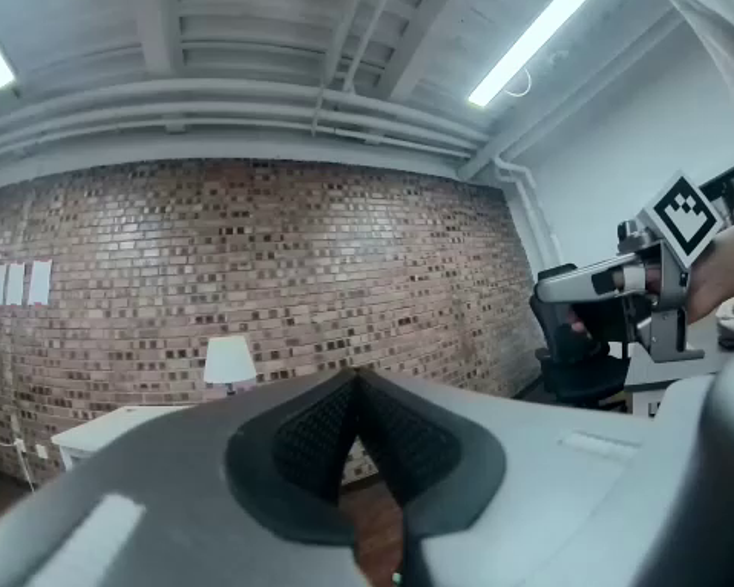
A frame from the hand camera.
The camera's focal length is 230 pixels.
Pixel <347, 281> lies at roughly 1.56m from the camera.
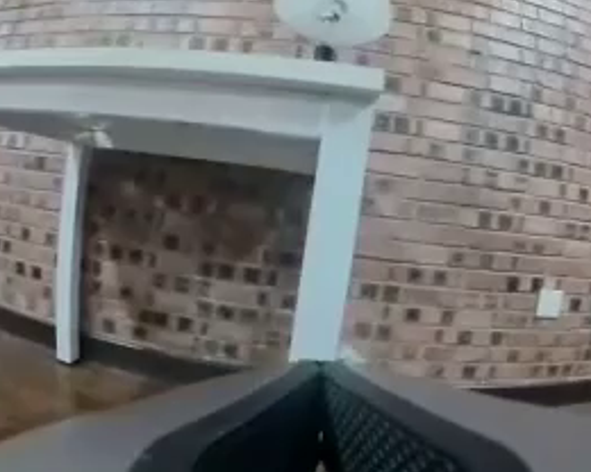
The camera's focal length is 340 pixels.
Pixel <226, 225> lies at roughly 0.98m from the camera.
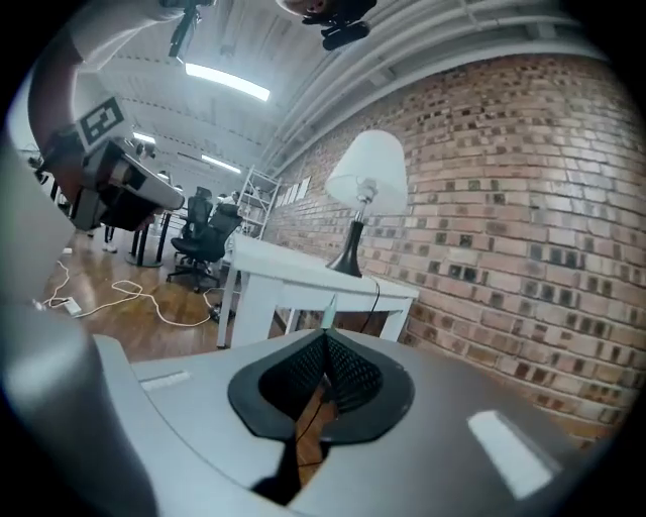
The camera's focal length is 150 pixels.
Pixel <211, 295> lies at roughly 1.45m from the camera.
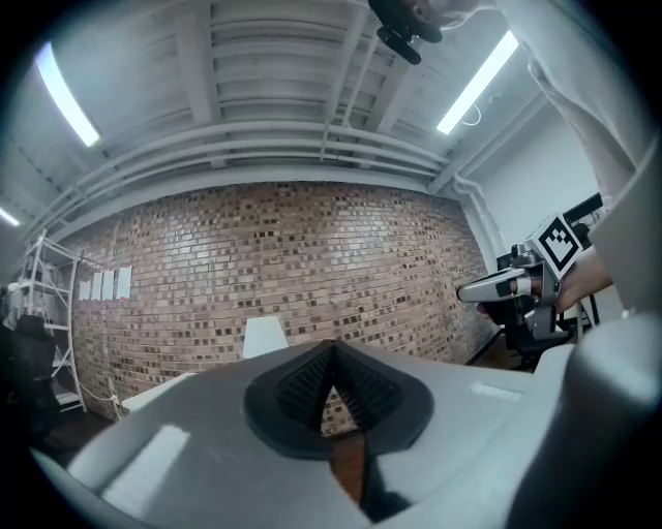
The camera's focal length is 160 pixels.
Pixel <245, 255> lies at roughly 1.14m from the camera.
